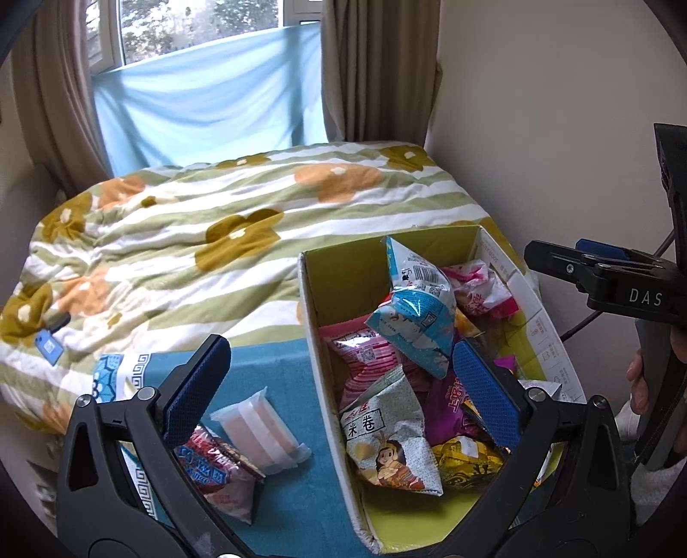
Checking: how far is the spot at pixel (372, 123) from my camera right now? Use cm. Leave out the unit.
117.5

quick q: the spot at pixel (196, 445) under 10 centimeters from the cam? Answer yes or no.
no

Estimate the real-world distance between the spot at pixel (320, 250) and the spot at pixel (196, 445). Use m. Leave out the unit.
0.250

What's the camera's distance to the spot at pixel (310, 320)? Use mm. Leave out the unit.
236

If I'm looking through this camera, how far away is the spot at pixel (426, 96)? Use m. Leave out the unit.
1.047

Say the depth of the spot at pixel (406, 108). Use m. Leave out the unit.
1.132

